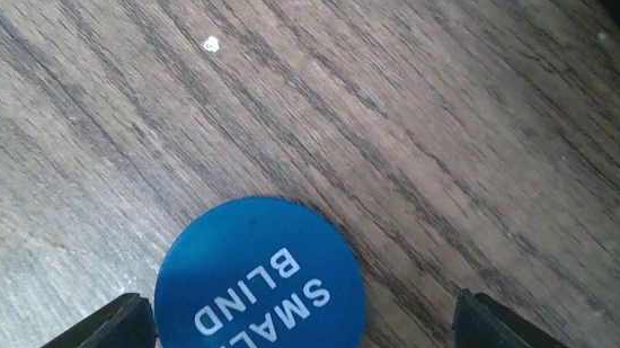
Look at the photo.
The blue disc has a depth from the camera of 9.8 centimetres.
